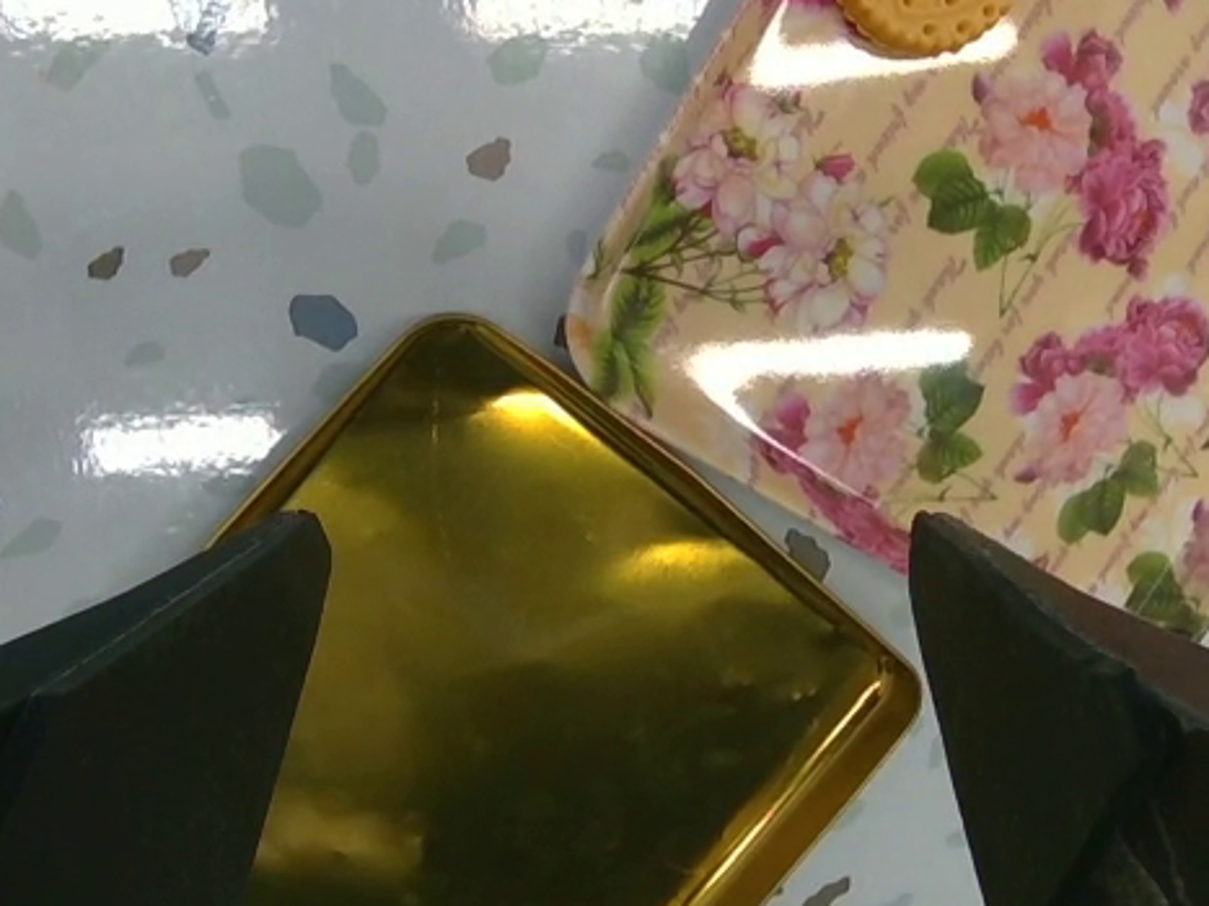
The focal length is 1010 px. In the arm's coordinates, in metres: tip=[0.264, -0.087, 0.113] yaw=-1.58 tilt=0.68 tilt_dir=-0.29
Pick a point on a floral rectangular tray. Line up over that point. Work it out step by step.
Floral rectangular tray: pixel (1039, 355)
Where the gripper would land: (541, 390)
Offset right in the image ≈ 0.134 m
Offset up in the image ≈ 0.003 m
Image right, in the arm's axes = (cos(yaw), sin(yaw)) = (cos(-1.58), sin(-1.58)) = (-0.009, -1.000)
Image up, in the arm's axes = (-sin(yaw), cos(yaw)) = (1.000, -0.009)
Move = offset right × image right + offset up × image up = 0.134 × (-0.009, -1.000) + 0.003 × (1.000, -0.009) = (0.002, -0.134) m
Goal = tip + move = (0.264, -0.087) + (0.002, -0.134) = (0.266, -0.221) m
Distance to move = √(0.002² + (-0.134)²) = 0.134 m
Lined up to begin with (within 0.02 m)? 0.134 ≥ 0.02, so no
